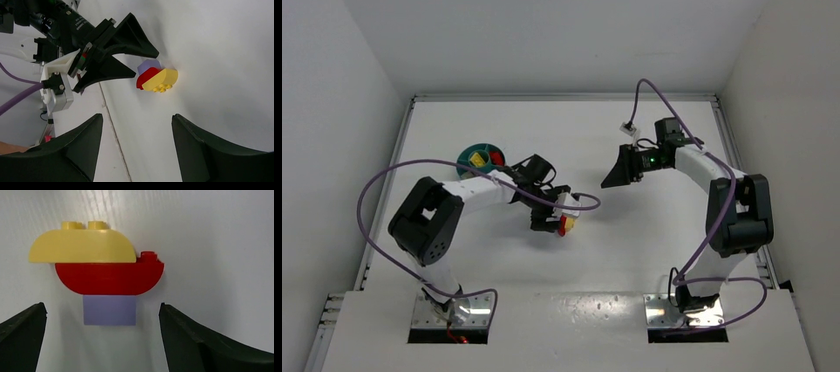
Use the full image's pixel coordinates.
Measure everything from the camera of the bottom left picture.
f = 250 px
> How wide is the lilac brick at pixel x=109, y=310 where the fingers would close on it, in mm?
19 mm
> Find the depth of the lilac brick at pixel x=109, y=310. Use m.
0.149 m
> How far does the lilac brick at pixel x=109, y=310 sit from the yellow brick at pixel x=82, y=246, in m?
0.041 m
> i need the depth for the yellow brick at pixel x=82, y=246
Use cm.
14.2 cm
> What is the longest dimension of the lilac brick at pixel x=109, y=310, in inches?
1.3 in
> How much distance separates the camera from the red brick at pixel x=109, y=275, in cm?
14.5 cm
